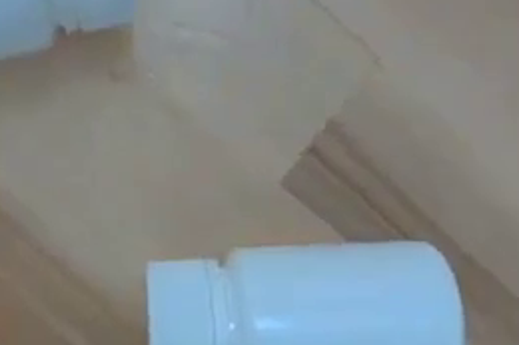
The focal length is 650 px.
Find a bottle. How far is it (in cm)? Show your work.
Pixel: (306, 328)
Opposite edges: (151, 336), (464, 321)
Size in pixels = sqrt((464 - 151)^2 + (336 - 321)^2) = 313 px
Real size: about 6.9 cm
Depth = focal length * real size / size in pixels = 650 * 6.9 / 313 = 14.3 cm
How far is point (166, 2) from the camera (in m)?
0.17
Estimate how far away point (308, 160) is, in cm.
17.5
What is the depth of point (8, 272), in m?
0.17
